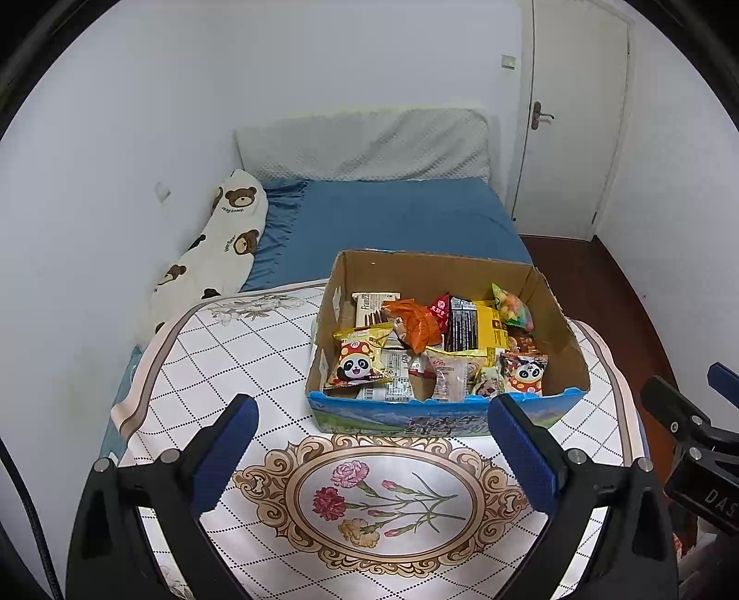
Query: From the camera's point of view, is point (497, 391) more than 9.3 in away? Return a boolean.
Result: true
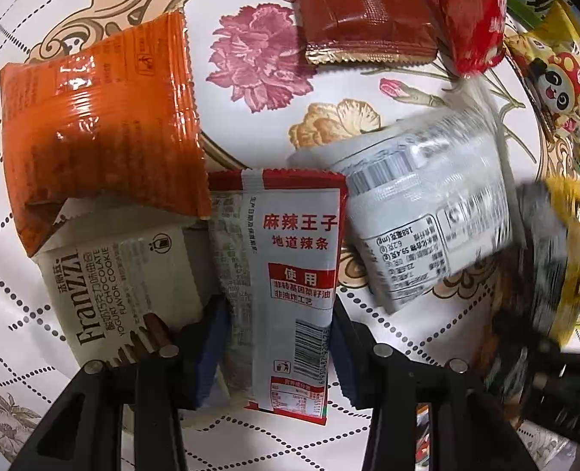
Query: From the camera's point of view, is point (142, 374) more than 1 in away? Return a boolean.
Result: true
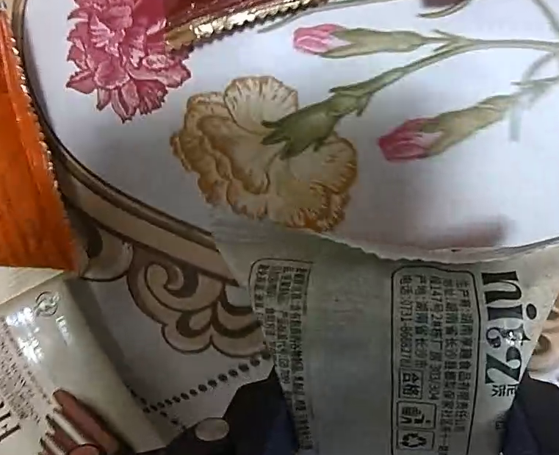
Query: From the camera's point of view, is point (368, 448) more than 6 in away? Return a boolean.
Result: false
